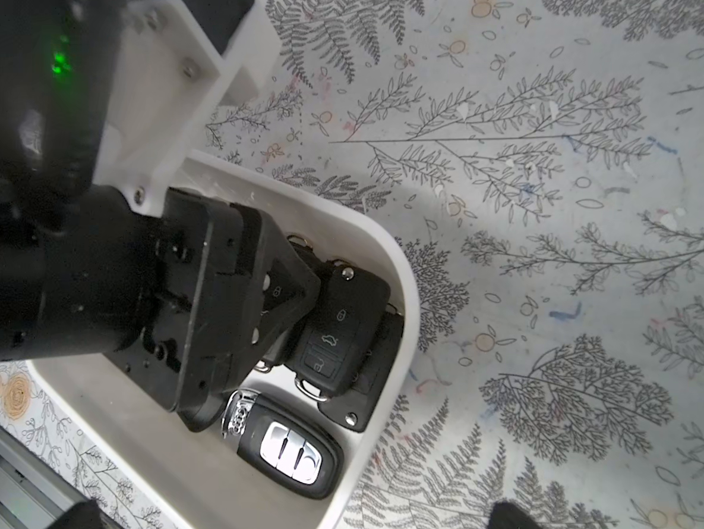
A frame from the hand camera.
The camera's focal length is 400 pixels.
Tell me the distance between the camera and the silver-buttoned fob at x=293, y=459. Round it. Answer: 22 cm
whats closer to the camera the black car key at x=335, y=329 or the surface at x=341, y=49 Answer: the black car key at x=335, y=329
I'd like to know the distance between the surface at x=631, y=57 and the black car key at x=335, y=329. Round it. Answer: 20 cm
Work out how far the surface at x=631, y=57 is from the camera's viewpoint. Round it. Answer: 24 cm
How far is the surface at x=558, y=398 from where the picture was taken? Round it. Answer: 21 cm
